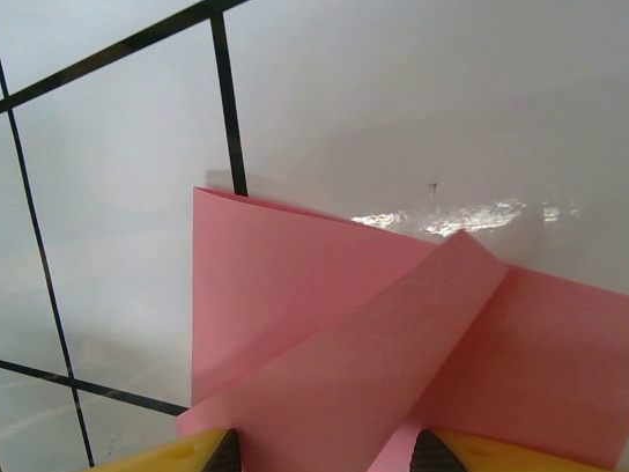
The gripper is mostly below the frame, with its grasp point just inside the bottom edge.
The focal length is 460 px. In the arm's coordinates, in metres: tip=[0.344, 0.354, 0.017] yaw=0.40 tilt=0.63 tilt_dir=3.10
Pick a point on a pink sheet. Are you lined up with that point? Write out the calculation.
Pink sheet: pixel (342, 333)
Spot straight below the gripper: (345, 439)
Gap right in the picture ≈ -0.001 m
Gap up in the picture ≈ 0.023 m
Picture right, in the arm's axes = (cos(yaw), sin(yaw)) = (cos(0.40), sin(0.40)) = (0.921, 0.389)
Picture up, in the arm's axes = (-sin(yaw), cos(yaw)) = (-0.389, 0.921)
Move = gap right * picture right + gap up * picture up = -0.001 * (0.921, 0.389) + 0.023 * (-0.389, 0.921) = (-0.010, 0.021) m
New position = tip + move = (0.344, 0.354) + (-0.010, 0.021) = (0.334, 0.375) m
Length of the move = sqrt((-0.010)^2 + 0.021^2) = 0.023 m
Lined up (within 0.02 m)? 0.023 >= 0.02, so no
